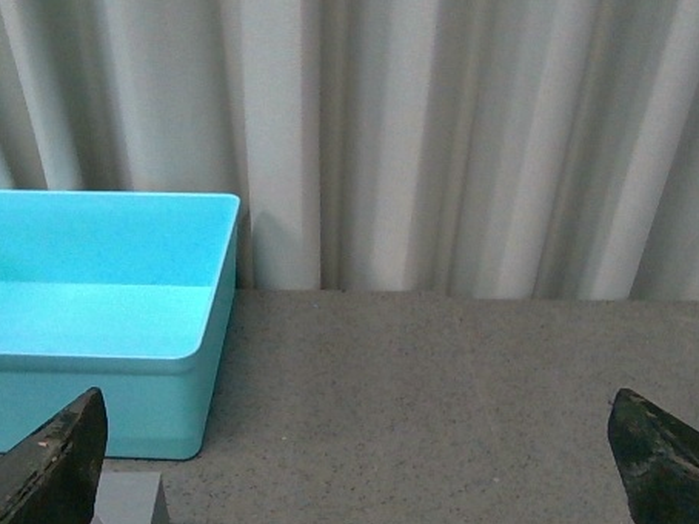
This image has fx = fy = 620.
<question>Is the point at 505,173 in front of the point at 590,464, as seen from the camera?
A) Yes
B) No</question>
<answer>B</answer>
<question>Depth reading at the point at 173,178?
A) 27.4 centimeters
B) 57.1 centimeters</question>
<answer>B</answer>
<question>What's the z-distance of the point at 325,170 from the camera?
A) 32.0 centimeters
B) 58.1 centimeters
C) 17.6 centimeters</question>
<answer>B</answer>
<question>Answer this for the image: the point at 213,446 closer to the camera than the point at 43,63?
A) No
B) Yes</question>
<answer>B</answer>
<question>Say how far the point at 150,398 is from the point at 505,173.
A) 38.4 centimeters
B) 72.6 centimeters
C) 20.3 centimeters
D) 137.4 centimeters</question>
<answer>A</answer>
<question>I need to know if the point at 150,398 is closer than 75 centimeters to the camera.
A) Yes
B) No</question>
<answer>A</answer>
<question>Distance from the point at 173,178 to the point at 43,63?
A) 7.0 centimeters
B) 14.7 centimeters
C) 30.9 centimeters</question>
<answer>B</answer>
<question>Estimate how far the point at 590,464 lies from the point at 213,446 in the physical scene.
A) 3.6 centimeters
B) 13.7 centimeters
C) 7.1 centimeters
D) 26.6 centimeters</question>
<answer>D</answer>
